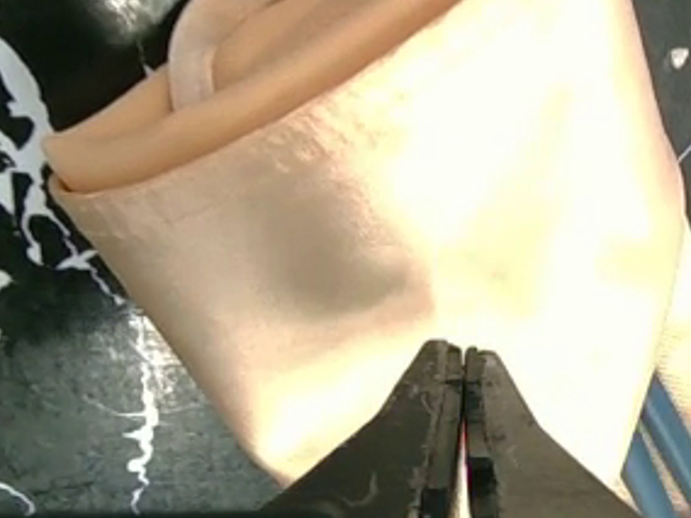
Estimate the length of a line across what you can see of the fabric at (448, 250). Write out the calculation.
True size ≈ 9.0 cm
Endpoints: (171, 343), (679, 174)
Size in pixels = √((679 - 171)² + (343 - 174)²) = 535 px
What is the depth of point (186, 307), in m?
0.14
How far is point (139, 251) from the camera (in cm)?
12.9
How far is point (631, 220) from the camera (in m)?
0.16
